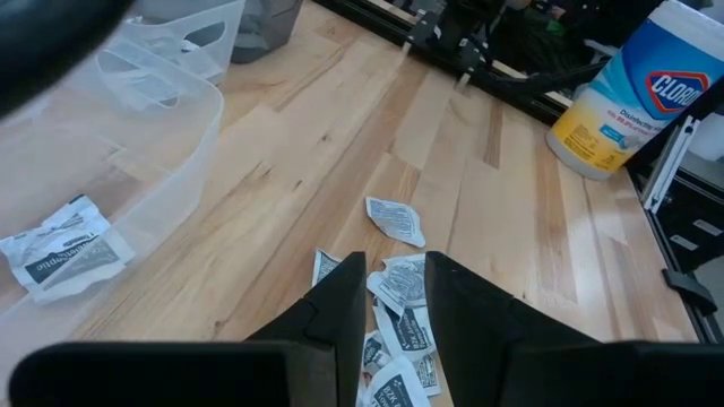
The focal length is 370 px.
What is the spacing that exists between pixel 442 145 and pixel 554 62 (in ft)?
5.760

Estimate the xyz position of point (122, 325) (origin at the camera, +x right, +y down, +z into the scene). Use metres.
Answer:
(-0.124, 0.061, 0.187)

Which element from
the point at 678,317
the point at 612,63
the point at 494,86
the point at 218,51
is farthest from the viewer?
the point at 494,86

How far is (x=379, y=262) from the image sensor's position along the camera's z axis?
27.6 cm

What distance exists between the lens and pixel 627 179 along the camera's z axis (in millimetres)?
562

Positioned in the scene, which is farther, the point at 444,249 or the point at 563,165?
the point at 563,165

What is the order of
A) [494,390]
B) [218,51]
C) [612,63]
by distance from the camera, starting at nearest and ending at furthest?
[494,390], [218,51], [612,63]

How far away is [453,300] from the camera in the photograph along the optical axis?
0.082m

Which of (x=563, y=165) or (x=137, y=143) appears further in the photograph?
(x=563, y=165)

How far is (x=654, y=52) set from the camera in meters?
0.411

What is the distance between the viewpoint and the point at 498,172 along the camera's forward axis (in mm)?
433

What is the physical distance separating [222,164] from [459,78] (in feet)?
1.419

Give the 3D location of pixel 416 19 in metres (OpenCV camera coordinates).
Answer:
(0.096, -0.343, 0.667)

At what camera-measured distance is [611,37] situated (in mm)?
1591

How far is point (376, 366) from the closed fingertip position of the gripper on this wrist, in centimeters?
12.0

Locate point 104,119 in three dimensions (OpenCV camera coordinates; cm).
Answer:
(-19.6, -6.6, 27.4)

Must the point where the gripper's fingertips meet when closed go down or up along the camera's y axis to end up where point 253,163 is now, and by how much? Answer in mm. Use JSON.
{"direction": "up", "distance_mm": 55}

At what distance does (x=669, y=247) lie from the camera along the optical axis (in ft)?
1.509

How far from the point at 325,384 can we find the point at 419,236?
26.4 centimetres

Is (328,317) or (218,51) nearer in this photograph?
(328,317)

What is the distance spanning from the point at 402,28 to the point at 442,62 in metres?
0.096

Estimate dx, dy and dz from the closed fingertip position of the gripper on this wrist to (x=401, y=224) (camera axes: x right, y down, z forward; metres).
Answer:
(0.021, -0.004, 0.199)

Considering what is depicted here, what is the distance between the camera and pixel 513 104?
1.938ft

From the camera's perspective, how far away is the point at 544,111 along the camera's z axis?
22.87 inches

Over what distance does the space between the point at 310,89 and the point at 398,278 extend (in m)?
0.253

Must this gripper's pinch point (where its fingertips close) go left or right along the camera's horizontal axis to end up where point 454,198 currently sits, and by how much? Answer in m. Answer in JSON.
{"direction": "right", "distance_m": 0.080}

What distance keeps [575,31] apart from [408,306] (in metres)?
1.924
